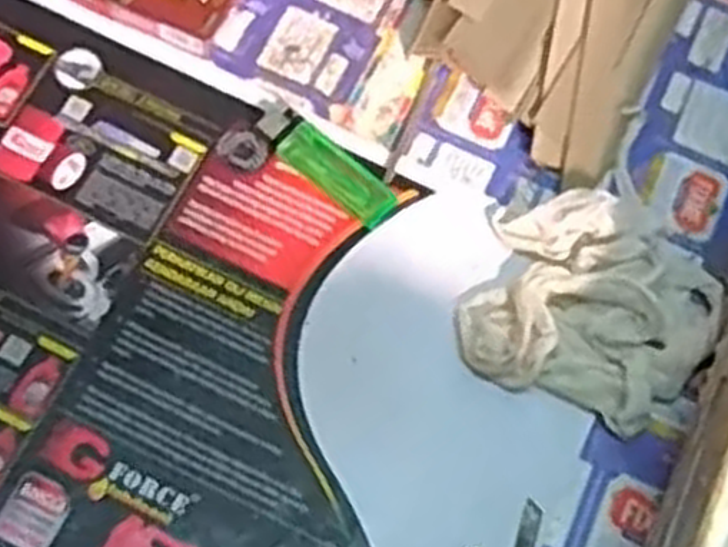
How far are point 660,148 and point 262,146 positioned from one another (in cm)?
21.4

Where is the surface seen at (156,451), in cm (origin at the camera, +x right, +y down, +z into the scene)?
(-9.7, 8.3, 51.1)

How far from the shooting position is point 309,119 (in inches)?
23.11

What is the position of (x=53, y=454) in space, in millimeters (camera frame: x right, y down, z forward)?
(-144, 84, 503)

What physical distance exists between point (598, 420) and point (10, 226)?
30.5 centimetres

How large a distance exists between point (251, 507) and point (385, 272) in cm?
13.6

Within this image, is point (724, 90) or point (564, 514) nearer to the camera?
point (564, 514)

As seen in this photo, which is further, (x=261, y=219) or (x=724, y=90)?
(x=724, y=90)

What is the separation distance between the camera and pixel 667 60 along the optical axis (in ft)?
2.063

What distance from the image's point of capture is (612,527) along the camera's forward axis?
521mm

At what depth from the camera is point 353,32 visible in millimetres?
618

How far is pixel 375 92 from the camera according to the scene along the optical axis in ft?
1.977

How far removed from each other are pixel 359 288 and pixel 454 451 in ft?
0.306

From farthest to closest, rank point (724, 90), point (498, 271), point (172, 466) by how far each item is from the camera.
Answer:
1. point (724, 90)
2. point (498, 271)
3. point (172, 466)

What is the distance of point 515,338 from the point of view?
536 mm

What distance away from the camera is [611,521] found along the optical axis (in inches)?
20.57

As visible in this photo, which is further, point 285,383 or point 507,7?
point 507,7

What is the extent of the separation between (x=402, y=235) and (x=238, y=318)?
94 mm

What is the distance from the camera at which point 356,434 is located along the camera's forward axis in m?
0.526

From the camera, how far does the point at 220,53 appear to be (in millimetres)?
602

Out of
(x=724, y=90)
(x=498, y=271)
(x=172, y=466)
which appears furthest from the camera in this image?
(x=724, y=90)

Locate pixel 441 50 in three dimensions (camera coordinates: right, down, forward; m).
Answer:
(0.041, -0.117, 0.595)

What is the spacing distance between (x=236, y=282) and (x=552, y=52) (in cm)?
21.1
